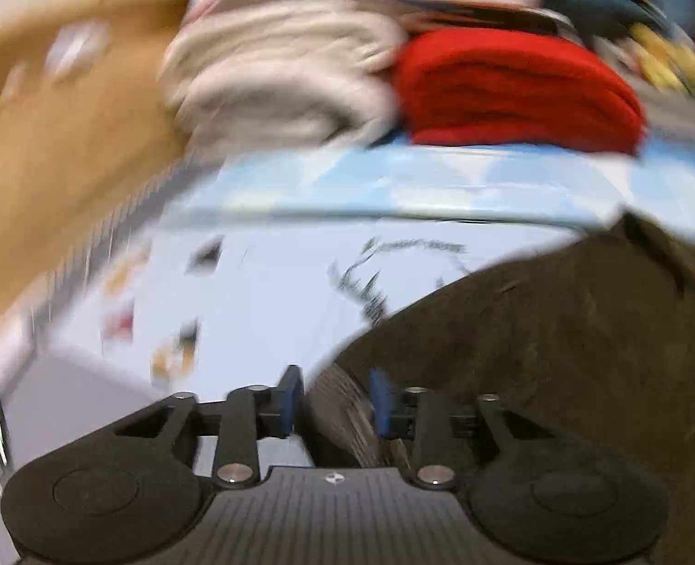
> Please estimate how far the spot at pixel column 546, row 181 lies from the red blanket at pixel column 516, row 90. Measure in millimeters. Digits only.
243
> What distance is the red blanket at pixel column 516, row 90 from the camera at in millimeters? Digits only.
533
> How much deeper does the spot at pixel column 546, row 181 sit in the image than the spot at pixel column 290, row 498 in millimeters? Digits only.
387
